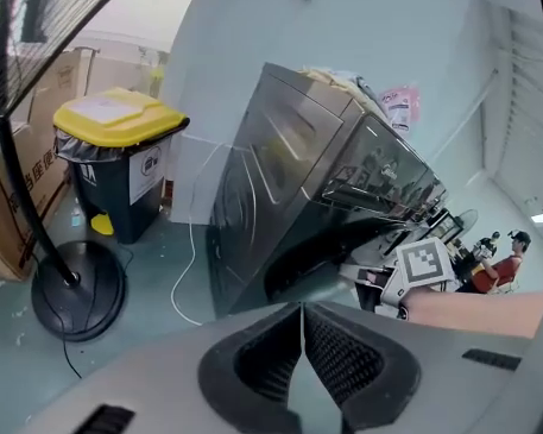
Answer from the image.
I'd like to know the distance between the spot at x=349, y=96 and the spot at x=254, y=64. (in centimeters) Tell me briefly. The Euclidean distance from the spot at x=349, y=96 to the spot at x=254, y=64 measures 68.8 cm.
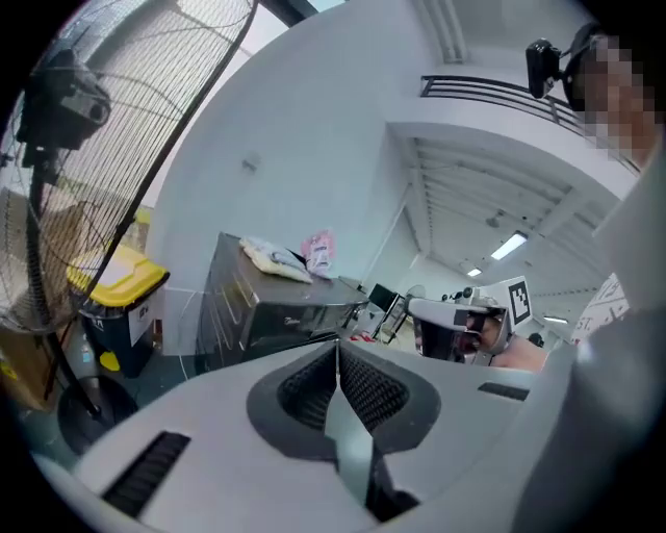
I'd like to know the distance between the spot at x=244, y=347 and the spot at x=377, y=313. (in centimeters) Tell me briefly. The Euclidean distance from the spot at x=244, y=347 to the spot at x=377, y=313 measures 176.2 cm.
